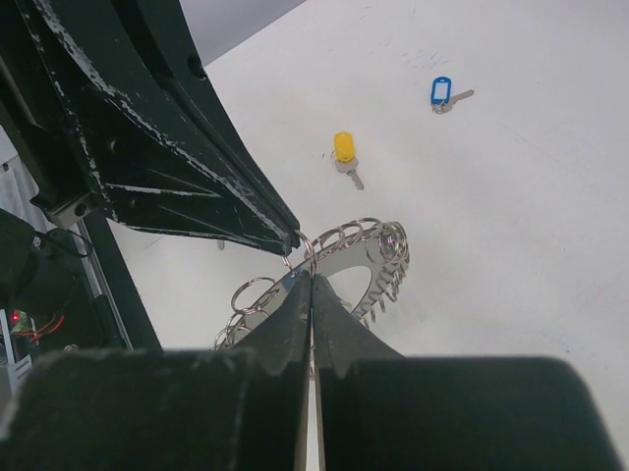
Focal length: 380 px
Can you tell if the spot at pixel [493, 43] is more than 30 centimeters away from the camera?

Yes

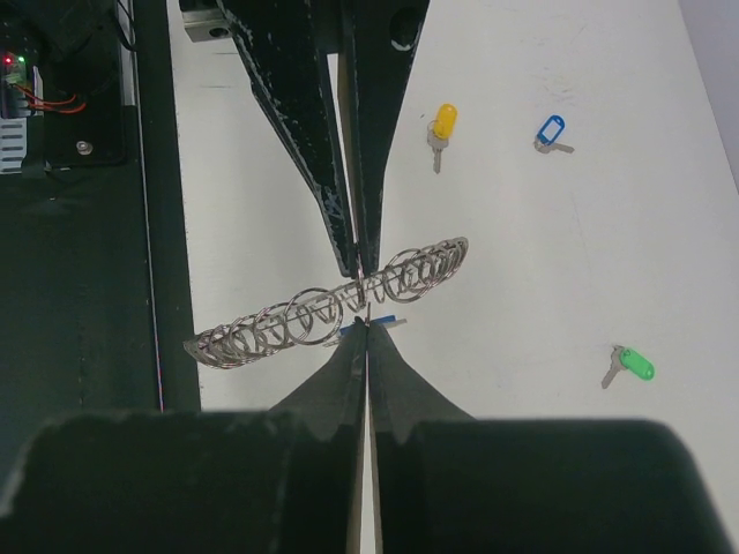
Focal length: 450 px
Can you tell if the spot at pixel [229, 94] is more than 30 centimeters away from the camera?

Yes

